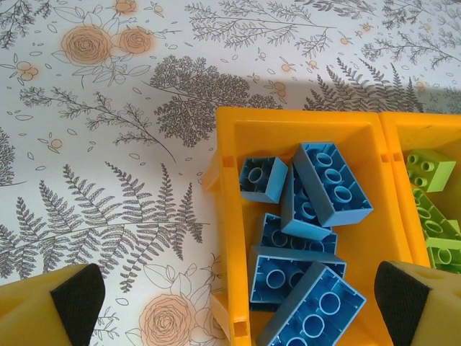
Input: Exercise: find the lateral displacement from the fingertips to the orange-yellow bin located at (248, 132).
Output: 0.8 cm to the right
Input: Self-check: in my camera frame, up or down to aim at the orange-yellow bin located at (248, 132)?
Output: Up
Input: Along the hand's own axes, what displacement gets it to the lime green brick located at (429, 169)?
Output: 17.3 cm to the right, 3.3 cm down and 15.6 cm forward
